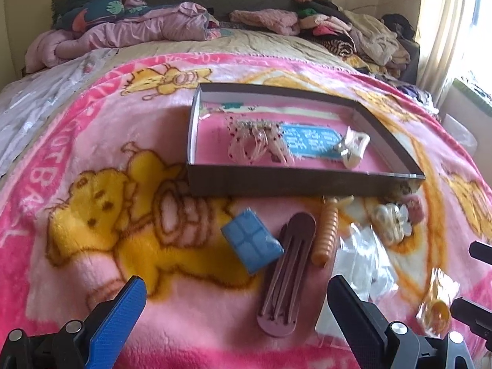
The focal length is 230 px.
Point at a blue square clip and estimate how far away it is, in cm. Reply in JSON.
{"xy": [250, 240], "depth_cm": 17.6}
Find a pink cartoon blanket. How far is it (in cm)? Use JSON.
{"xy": [121, 201], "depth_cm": 21.3}
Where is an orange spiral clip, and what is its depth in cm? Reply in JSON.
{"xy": [329, 233], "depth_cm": 19.5}
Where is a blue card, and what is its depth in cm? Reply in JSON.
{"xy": [311, 141], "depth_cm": 30.5}
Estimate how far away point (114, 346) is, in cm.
7.2
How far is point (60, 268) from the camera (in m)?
0.16
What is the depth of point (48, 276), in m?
0.16
